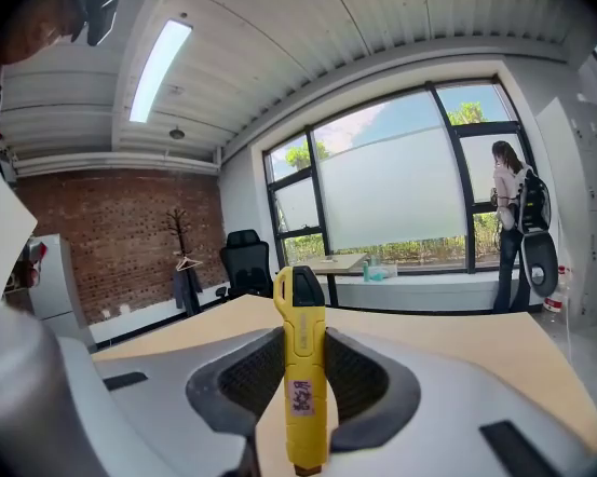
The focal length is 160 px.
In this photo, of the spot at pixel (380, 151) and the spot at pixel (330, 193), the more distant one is the spot at pixel (330, 193).
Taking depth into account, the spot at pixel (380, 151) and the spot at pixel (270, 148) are 5.9 ft apart.
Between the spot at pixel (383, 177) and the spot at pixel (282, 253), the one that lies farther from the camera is the spot at pixel (282, 253).
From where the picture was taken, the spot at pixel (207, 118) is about 6.3 ft away.
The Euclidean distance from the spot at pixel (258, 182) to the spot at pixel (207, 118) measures 4.1 ft.
